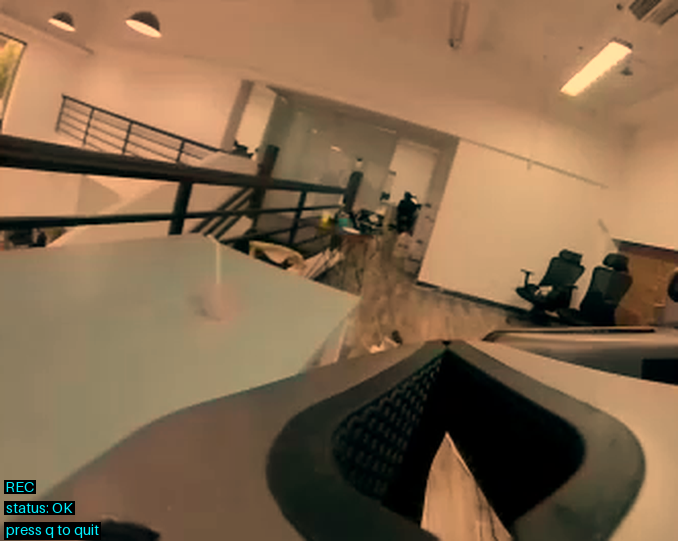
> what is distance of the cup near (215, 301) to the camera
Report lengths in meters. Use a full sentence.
The z-distance from the camera to the cup near (215, 301) is 0.84 m.
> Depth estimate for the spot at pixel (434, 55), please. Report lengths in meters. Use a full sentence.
The spot at pixel (434, 55) appears at a camera distance of 3.49 m.
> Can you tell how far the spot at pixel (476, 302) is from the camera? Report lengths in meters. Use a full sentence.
The distance between the lens and the spot at pixel (476, 302) is 4.04 m.
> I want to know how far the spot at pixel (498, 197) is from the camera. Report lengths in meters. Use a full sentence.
The spot at pixel (498, 197) is at a depth of 3.69 m.
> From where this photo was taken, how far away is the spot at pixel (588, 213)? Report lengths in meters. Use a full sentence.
The distance between the lens and the spot at pixel (588, 213) is 3.32 m.
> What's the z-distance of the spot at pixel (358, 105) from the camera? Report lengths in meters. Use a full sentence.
The distance from the camera to the spot at pixel (358, 105) comes out to 4.00 m.
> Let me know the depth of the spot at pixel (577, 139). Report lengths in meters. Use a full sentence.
The range from the camera to the spot at pixel (577, 139) is 3.13 m.
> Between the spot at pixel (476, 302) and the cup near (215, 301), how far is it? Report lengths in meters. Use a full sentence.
Measured in 3D, the distance from the cup near (215, 301) to the spot at pixel (476, 302) is 3.88 m.
